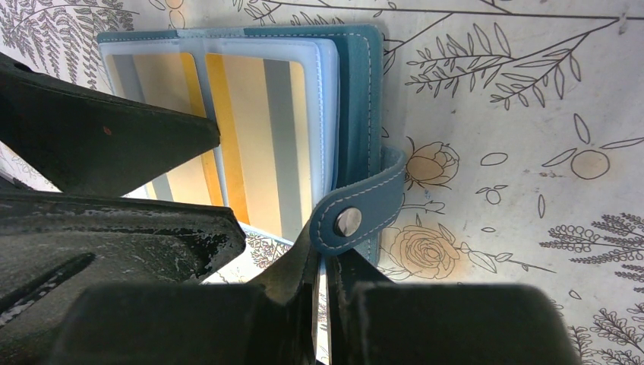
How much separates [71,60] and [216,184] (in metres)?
0.133

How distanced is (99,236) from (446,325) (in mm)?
78

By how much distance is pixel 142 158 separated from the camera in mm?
153

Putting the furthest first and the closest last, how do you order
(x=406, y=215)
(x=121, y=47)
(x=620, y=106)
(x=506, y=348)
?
(x=121, y=47) > (x=406, y=215) > (x=620, y=106) > (x=506, y=348)

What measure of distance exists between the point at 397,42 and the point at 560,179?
68mm

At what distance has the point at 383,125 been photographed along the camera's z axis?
12.3 cm

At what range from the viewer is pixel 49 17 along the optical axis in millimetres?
198

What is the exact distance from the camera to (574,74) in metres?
0.090

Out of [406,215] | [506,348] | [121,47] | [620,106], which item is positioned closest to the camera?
[506,348]

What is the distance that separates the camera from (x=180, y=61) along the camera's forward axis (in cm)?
14.8

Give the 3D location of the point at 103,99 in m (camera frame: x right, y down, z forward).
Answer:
(-0.093, -0.036, 0.137)

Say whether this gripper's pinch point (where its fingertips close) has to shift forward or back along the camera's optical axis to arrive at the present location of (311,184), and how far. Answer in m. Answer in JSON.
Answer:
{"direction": "back", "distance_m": 0.018}

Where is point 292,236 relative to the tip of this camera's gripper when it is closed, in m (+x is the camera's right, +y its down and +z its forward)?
(-0.015, 0.006, 0.009)

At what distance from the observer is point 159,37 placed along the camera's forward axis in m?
0.149

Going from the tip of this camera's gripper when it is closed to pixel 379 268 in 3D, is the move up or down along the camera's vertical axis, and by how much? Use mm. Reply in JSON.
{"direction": "down", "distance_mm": 20}

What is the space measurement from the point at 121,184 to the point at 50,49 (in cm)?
13.3

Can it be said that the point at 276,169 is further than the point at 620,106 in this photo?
Yes

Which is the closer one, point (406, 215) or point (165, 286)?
point (165, 286)

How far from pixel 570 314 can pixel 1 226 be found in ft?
0.551

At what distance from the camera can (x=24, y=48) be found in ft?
0.746

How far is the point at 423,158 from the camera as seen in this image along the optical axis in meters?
0.121

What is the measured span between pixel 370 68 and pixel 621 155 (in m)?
0.077

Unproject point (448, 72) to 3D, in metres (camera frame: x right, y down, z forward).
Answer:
(0.040, -0.036, 0.105)

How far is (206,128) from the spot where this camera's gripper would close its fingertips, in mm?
72

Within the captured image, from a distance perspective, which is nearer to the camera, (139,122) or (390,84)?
(390,84)

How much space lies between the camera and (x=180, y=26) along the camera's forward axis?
15.1 centimetres

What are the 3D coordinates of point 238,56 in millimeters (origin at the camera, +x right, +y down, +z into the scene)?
(-34, -51, 128)
